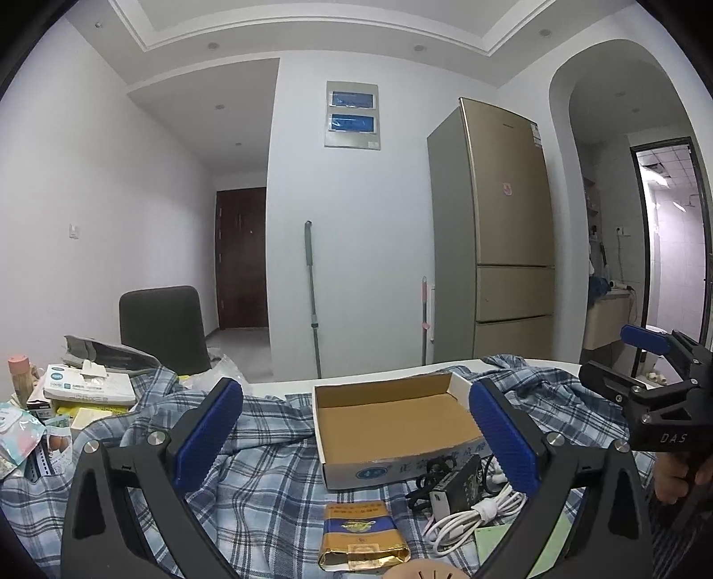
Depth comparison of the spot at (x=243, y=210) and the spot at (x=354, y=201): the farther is the spot at (x=243, y=210).
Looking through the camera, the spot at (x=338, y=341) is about one hundred fifty-two centimetres away.
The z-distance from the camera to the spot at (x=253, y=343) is three hundred thirty-three centimetres.
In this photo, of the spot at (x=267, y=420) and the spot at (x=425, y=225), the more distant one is the spot at (x=425, y=225).
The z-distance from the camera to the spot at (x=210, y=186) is three hundred forty-four centimetres.
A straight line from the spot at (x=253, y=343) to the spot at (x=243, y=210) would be two hundred two centimetres long.
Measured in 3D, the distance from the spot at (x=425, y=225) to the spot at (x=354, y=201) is forty-four centimetres.
